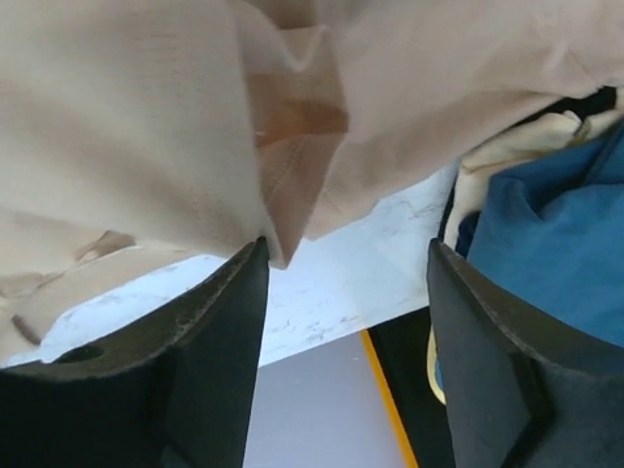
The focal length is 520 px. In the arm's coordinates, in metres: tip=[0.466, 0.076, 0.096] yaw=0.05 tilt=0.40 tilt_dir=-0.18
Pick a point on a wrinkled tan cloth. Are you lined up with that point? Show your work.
Wrinkled tan cloth: pixel (200, 57)
Spot straight below the gripper: (291, 132)
Gap right in the picture ≈ -0.021 m
Gap up in the picture ≈ 0.038 m
Picture right, in the arm's axes = (cos(yaw), sin(yaw)) = (cos(0.05), sin(0.05)) = (0.999, 0.050)
Picture up, in the arm's axes = (-sin(yaw), cos(yaw)) = (-0.050, 0.999)
Move = gap right × picture right + gap up × picture up = -0.021 × (0.999, 0.050) + 0.038 × (-0.050, 0.999) = (-0.023, 0.037) m
Goal = tip + move = (0.466, 0.076) + (-0.023, 0.037) = (0.443, 0.113) m
Length of the move = √((-0.023)² + 0.037²) = 0.044 m
Lined up (within 0.02 m)? 0.044 ≥ 0.02, so no
